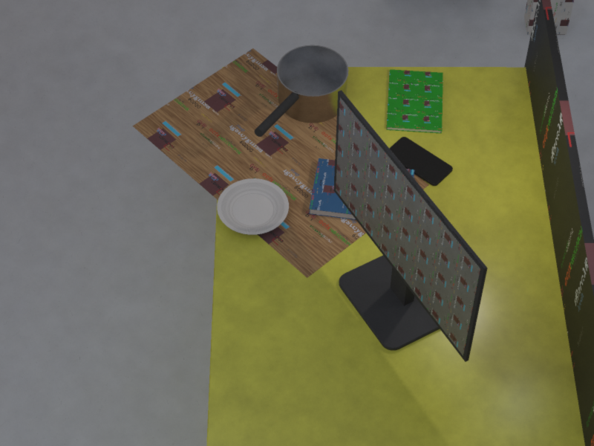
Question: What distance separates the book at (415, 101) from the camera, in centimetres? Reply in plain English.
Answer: Measured from the camera, the book at (415, 101) is 316 cm away.

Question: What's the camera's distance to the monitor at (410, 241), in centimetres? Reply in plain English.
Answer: The z-distance from the camera to the monitor at (410, 241) is 260 cm.

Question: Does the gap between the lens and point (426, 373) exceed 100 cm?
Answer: yes

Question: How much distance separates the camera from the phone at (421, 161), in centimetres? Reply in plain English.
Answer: Measured from the camera, the phone at (421, 161) is 305 cm away.

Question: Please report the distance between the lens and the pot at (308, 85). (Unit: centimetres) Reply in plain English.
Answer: The distance between the camera and the pot at (308, 85) comes out to 320 cm.

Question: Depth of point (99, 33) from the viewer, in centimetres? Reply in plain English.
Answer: Point (99, 33) lies at roughly 421 cm from the camera.

